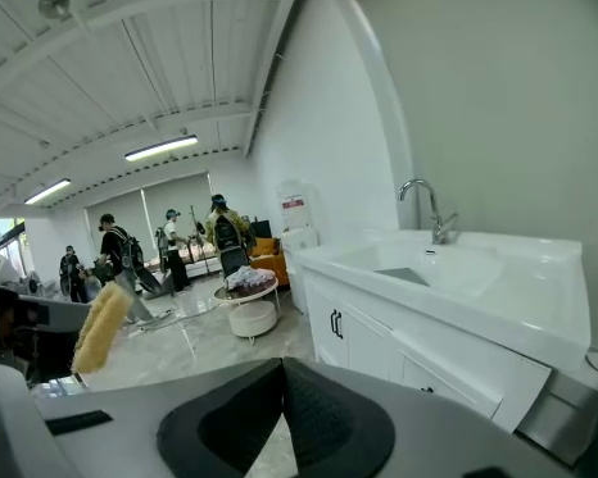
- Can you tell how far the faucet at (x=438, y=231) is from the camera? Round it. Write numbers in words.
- seventy centimetres
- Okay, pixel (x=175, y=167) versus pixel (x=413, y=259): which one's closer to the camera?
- pixel (x=413, y=259)
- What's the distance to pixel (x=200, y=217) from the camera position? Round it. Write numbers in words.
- four hundred twelve centimetres
